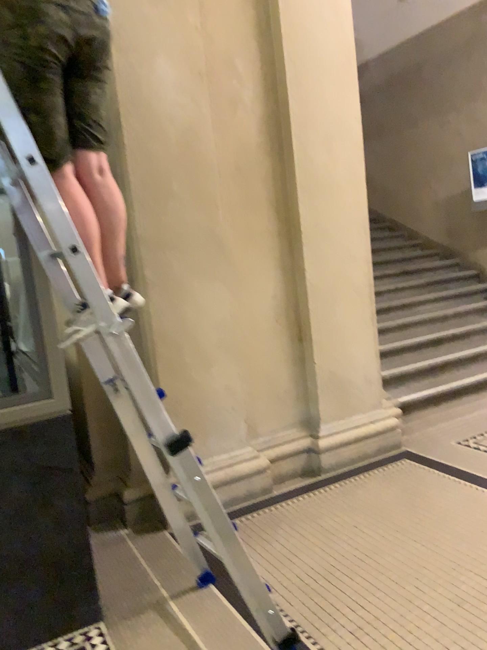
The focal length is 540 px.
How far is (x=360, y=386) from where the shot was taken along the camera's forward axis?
3811 millimetres

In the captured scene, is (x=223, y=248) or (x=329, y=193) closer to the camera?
(x=223, y=248)

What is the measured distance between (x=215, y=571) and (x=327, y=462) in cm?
130

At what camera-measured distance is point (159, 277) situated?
3.05 m

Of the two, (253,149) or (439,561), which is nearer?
(439,561)

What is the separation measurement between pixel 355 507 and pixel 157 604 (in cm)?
122

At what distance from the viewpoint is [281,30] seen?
132 inches

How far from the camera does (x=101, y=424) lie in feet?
10.8

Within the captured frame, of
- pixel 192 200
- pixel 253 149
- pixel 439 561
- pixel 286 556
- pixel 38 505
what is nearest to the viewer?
pixel 38 505

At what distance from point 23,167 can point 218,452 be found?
6.91 ft

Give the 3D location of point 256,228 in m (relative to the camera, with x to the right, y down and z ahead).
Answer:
(0.07, -0.60, 3.44)

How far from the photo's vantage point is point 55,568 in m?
2.24

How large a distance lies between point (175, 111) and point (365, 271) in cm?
166

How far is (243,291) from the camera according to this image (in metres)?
3.41

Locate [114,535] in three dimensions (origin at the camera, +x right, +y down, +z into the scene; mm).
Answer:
(-728, 1187, 3014)

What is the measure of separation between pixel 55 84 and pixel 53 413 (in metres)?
1.26

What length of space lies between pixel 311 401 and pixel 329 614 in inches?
65.7

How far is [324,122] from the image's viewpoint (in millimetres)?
3514

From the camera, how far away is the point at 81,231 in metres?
1.72

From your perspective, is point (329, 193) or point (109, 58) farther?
point (329, 193)

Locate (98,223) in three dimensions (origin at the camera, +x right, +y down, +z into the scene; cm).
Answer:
(-49, -34, 182)

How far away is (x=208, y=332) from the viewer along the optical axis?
3236 millimetres

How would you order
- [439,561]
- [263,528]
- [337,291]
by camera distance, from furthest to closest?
[337,291] > [263,528] > [439,561]
